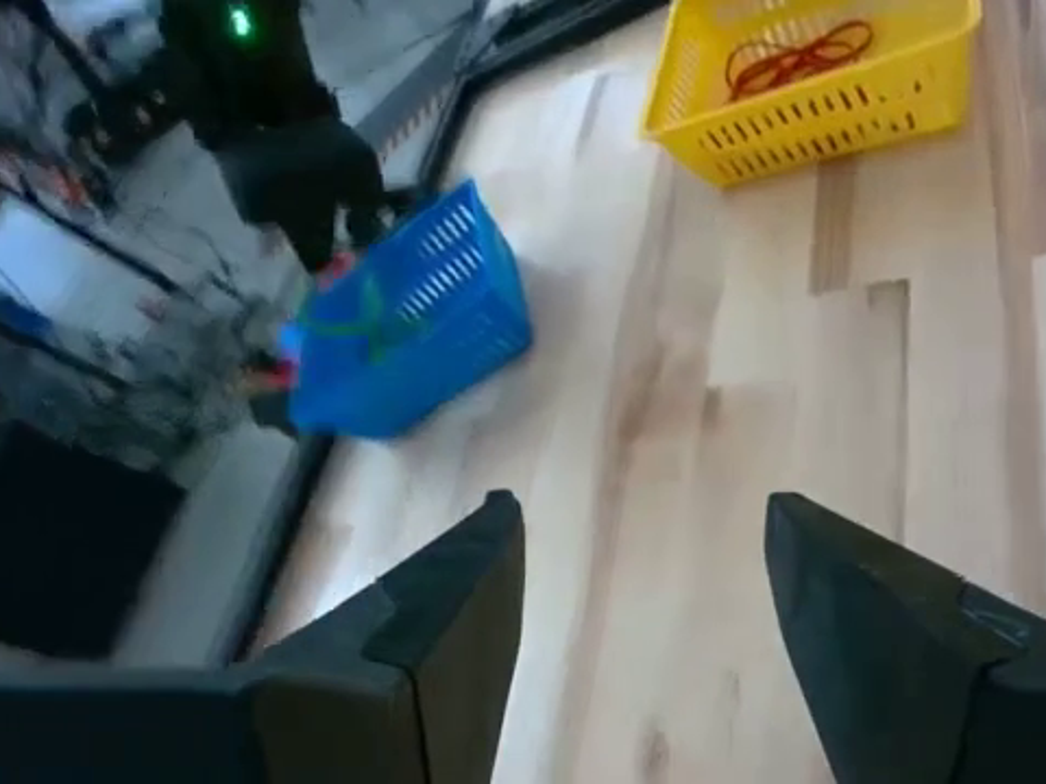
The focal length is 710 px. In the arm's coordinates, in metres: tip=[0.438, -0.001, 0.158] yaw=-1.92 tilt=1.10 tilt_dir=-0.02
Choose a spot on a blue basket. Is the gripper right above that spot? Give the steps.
Blue basket: at (395, 356)
Spot straight below the gripper: (905, 727)
Gap right in the picture ≈ -0.196 m
Gap up in the picture ≈ 0.198 m
Picture right, in the arm's axes = (cos(yaw), sin(yaw)) = (cos(-1.92), sin(-1.92)) = (-0.342, -0.940)
Picture up, in the arm's axes = (-sin(yaw), cos(yaw)) = (0.940, -0.342)
Move = gap right × picture right + gap up × picture up = -0.196 × (-0.342, -0.940) + 0.198 × (0.940, -0.342) = (0.253, 0.117) m
Target = tip + move = (0.438, -0.001) + (0.253, 0.117) = (0.691, 0.116) m
Distance to move = √(0.253² + 0.117²) = 0.279 m
Lined up (within 0.02 m)? 0.279 ≥ 0.02, so no
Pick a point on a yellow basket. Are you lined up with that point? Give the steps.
Yellow basket: at (894, 96)
Spot straight below the gripper: (905, 727)
Gap right in the picture ≈ 0.069 m
Gap up in the picture ≈ 0.231 m
Picture right, in the arm's axes = (cos(yaw), sin(yaw)) = (cos(-1.92), sin(-1.92)) = (-0.342, -0.940)
Picture up, in the arm's axes = (-sin(yaw), cos(yaw)) = (0.940, -0.342)
Move = gap right × picture right + gap up × picture up = 0.069 × (-0.342, -0.940) + 0.231 × (0.940, -0.342) = (0.194, -0.144) m
Target = tip + move = (0.438, -0.001) + (0.194, -0.144) = (0.632, -0.145) m
Distance to move = √(0.194² + (-0.144)²) = 0.242 m
Lined up (within 0.02 m)? 0.242 ≥ 0.02, so no
